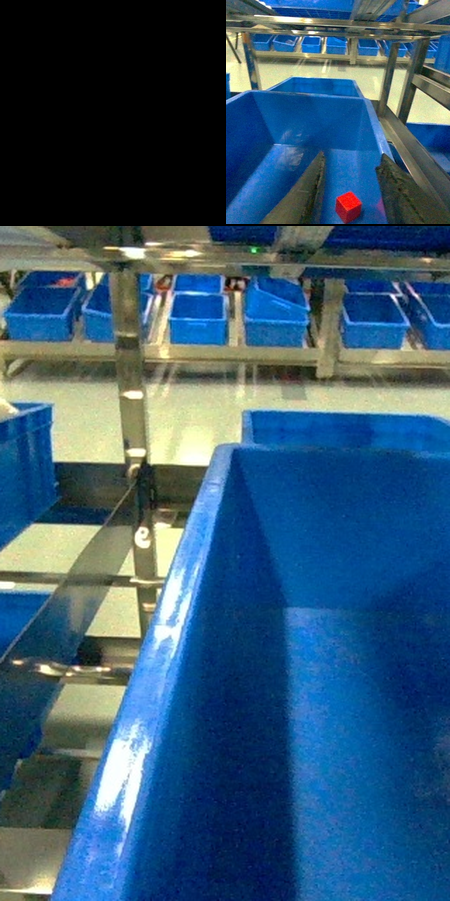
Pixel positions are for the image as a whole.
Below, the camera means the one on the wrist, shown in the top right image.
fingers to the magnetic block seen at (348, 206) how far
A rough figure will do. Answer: 28 centimetres
